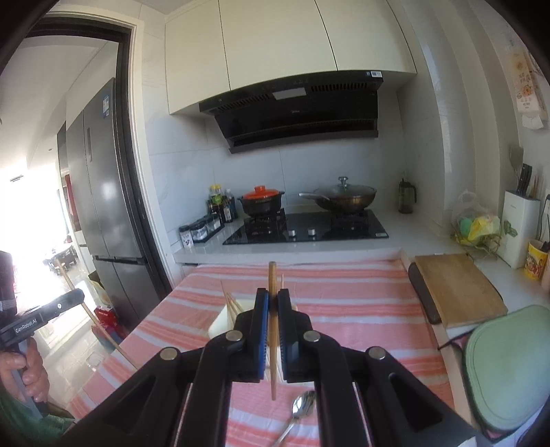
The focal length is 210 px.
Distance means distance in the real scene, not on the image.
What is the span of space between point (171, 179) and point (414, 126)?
1282mm

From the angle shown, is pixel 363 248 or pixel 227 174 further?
pixel 227 174

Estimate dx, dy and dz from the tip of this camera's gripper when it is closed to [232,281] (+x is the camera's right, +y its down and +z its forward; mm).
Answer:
(-145, 125, 629)

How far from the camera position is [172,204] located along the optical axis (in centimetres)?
98.0

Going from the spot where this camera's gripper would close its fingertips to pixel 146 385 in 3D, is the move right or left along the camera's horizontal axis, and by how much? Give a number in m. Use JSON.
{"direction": "left", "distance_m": 0.041}

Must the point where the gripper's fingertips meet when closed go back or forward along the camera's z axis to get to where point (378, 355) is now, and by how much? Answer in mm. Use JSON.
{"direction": "back", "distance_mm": 71}

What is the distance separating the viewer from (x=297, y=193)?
1288 millimetres

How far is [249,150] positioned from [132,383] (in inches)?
53.45

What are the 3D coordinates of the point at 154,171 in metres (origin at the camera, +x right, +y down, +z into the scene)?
(-0.547, -0.309, 0.849)

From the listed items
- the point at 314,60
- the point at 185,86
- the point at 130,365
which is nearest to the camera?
the point at 130,365

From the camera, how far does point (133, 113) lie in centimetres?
67.1

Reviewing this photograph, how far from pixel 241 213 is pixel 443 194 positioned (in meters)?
1.199

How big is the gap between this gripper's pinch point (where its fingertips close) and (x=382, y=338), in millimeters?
424

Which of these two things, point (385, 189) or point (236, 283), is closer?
point (236, 283)

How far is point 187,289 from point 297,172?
0.908m

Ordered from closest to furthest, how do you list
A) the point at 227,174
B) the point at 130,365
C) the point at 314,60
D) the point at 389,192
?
the point at 130,365, the point at 314,60, the point at 389,192, the point at 227,174

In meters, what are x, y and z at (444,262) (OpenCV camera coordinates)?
(0.533, 0.078, 0.486)

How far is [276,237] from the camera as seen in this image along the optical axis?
3.161 ft

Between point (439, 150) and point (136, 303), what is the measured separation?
1.902 metres

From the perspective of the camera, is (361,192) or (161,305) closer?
(161,305)

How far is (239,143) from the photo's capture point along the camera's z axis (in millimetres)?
1164

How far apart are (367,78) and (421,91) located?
0.854 feet

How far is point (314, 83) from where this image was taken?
28.09 inches

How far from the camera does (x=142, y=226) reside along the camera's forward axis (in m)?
0.869

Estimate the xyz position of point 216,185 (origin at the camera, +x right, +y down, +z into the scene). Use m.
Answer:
(-0.359, -0.339, 1.309)

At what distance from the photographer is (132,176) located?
777 mm

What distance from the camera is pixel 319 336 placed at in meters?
0.074
